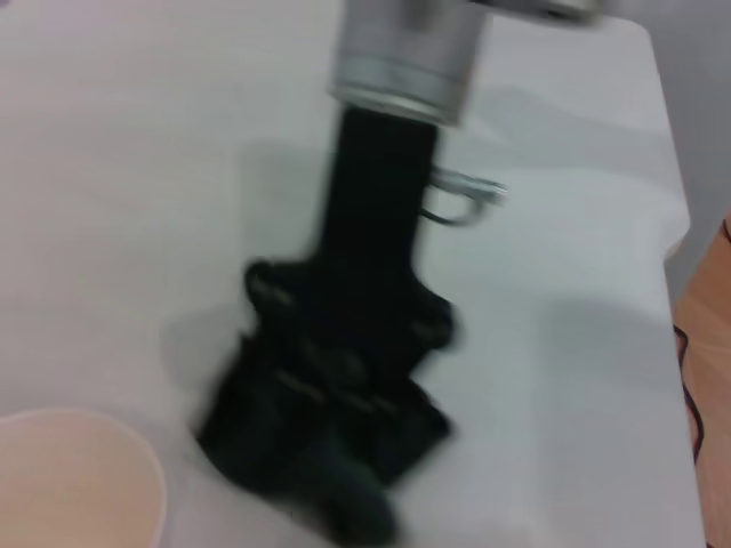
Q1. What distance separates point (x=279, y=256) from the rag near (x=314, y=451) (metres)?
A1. 0.170 m.

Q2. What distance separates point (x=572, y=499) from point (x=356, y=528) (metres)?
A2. 0.108 m.

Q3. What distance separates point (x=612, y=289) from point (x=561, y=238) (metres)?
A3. 0.053 m.

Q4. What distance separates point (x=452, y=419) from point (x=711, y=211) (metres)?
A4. 0.701 m.

